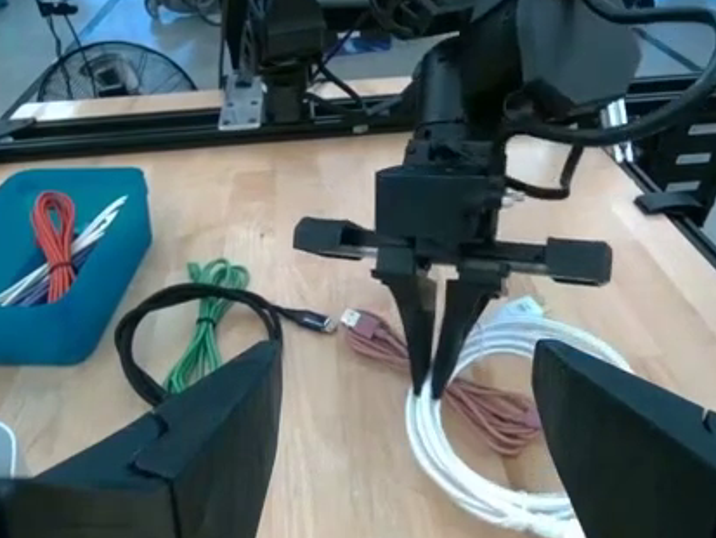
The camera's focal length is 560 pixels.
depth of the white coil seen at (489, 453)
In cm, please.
34.4cm
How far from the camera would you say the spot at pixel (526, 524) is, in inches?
11.5in
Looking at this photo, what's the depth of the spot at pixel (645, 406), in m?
0.077m
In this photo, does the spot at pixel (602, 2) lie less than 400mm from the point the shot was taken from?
yes
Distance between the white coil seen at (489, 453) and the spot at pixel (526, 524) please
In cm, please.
5.5cm
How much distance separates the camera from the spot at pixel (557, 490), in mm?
323mm
